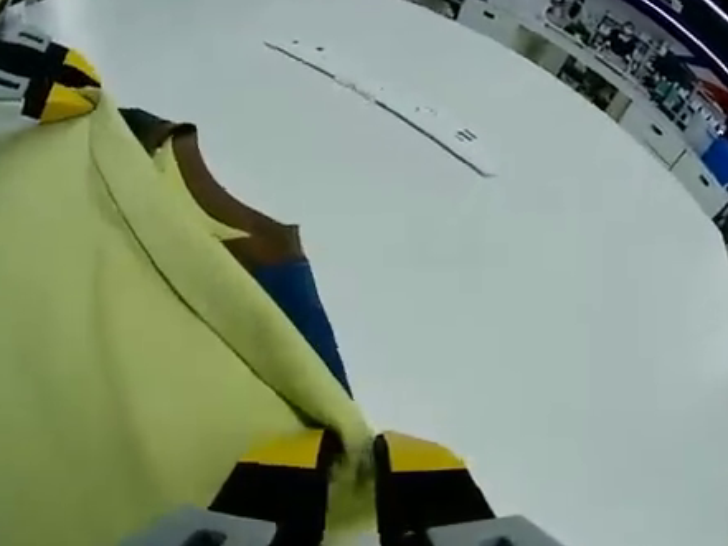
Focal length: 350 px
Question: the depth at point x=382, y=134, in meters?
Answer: Point x=382, y=134 sits about 0.253 m away.

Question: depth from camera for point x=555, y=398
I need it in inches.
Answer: I'd say 6.1 in.

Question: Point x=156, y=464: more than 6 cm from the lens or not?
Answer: yes

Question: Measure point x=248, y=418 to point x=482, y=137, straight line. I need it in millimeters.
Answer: Roughly 298 mm in a straight line.

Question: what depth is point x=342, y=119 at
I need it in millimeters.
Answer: Its depth is about 254 mm.

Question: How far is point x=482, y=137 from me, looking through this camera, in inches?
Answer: Estimated at 11.6 in.

